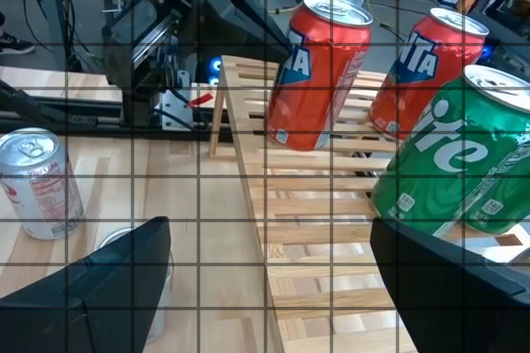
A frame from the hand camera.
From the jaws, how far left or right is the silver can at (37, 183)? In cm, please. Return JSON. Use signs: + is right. {"right_cm": -21.2}
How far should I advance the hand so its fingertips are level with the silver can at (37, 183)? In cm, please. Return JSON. {"answer_cm": 19.2}
